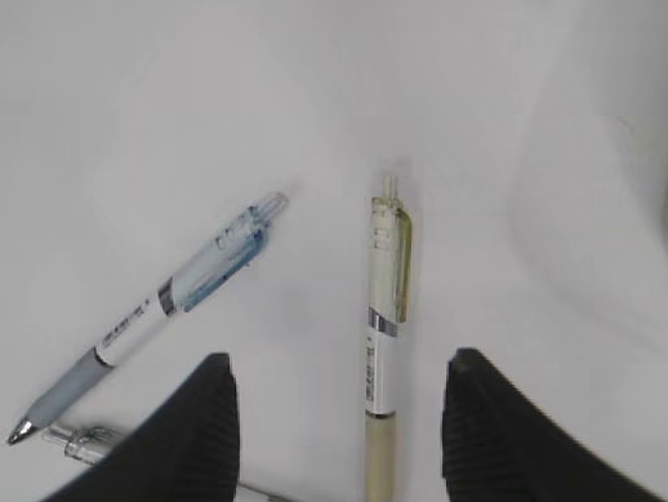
[request] Which sits in front relative to the camera, the cream pen at pixel (x=383, y=338) or the spot at pixel (x=204, y=462)?
[reply] the spot at pixel (x=204, y=462)
[request] What's the depth of the spot at pixel (x=99, y=476) in this frame in m?
[reply] about 0.079 m
[request] Camera-to-spot at pixel (x=620, y=297) range in m?
[reply] about 0.244 m
[request] How far is the spot at pixel (x=552, y=358) from where the picture was taken in m?
[reply] about 0.250 m
[request] Less than 0.4 m between the lens and the spot at pixel (x=196, y=183)?
[reply] yes
